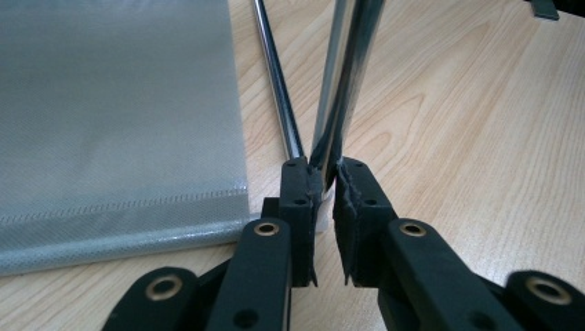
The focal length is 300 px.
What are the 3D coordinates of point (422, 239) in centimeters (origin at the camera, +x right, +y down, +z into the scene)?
(2.9, 1.7, 6.7)

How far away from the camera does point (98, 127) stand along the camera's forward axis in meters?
0.16

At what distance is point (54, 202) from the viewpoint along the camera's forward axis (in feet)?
0.44

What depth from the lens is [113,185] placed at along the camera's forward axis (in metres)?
0.14

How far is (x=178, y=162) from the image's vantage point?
152 millimetres

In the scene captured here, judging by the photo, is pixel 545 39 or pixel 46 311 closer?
pixel 46 311

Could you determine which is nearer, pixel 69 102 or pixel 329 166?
pixel 329 166

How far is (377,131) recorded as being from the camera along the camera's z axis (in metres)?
0.17

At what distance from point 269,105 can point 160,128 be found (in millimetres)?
64

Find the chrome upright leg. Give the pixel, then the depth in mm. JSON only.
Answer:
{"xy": [341, 90], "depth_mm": 74}

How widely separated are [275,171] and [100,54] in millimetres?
156

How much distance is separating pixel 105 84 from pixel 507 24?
1.109ft

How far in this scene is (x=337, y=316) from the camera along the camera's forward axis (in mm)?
111

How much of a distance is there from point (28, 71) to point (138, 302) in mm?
214

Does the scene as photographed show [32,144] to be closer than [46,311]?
No

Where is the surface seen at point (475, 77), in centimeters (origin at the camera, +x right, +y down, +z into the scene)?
(13.3, -6.3, 21.5)

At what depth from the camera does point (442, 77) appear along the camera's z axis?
0.699 feet

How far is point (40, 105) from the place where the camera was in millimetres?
170
